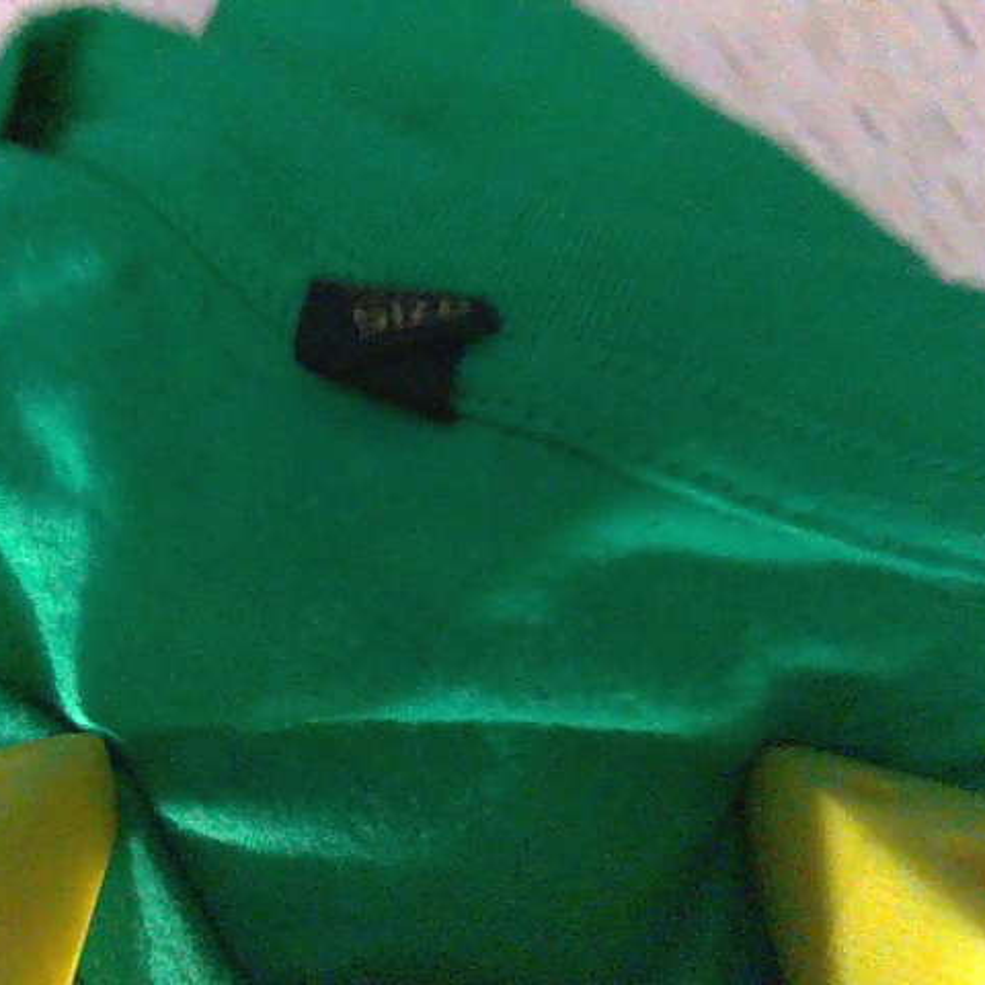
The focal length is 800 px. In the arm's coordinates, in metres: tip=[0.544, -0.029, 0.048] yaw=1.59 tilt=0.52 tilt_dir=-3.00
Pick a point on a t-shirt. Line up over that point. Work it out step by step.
T-shirt: pixel (438, 557)
Spot straight below the gripper: (427, 784)
Error right in the image ≈ 0.002 m
Error up in the image ≈ 0.027 m
Image right, in the arm's axes = (cos(yaw), sin(yaw)) = (cos(1.59), sin(1.59)) = (-0.019, 1.000)
Image up, in the arm's axes = (-sin(yaw), cos(yaw)) = (-1.000, -0.019)
Move = error right · image right + error up · image up = 0.002 · (-0.019, 1.000) + 0.027 · (-1.000, -0.019) = (-0.027, 0.001) m
Goal = tip + move = (0.544, -0.029) + (-0.027, 0.001) = (0.517, -0.028) m
Length of the move = √((-0.027)² + 0.001²) = 0.027 m
Lined up already (within 0.02 m)? 0.027 ≥ 0.02, so no
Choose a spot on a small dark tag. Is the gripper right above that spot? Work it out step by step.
Small dark tag: pixel (392, 339)
Spot straight below the gripper: (427, 784)
Error right in the image ≈ -0.004 m
Error up in the image ≈ 0.052 m
Image right, in the arm's axes = (cos(yaw), sin(yaw)) = (cos(1.59), sin(1.59)) = (-0.019, 1.000)
Image up, in the arm's axes = (-sin(yaw), cos(yaw)) = (-1.000, -0.019)
Move = error right · image right + error up · image up = -0.004 · (-0.019, 1.000) + 0.052 · (-1.000, -0.019) = (-0.052, -0.005) m
Goal = tip + move = (0.544, -0.029) + (-0.052, -0.005) = (0.492, -0.034) m
Length of the move = √((-0.052)² + (-0.005)²) = 0.052 m
Lined up (within 0.02 m)? 0.052 ≥ 0.02, so no
